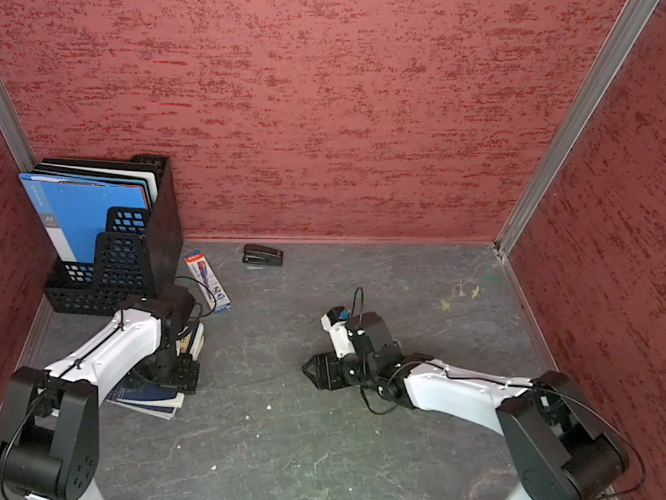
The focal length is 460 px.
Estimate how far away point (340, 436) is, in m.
0.905
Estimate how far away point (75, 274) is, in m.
1.105
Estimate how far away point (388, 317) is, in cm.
109.1
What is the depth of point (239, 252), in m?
1.207
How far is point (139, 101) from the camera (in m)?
0.951
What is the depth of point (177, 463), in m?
0.868
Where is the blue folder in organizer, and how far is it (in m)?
(74, 212), 0.940 m
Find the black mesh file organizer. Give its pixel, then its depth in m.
(141, 249), 0.882 m
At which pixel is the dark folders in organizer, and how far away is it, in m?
(84, 169), 0.926 m
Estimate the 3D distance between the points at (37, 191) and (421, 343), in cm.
87.3
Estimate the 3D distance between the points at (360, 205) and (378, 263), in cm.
15.6
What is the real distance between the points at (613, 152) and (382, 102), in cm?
45.3
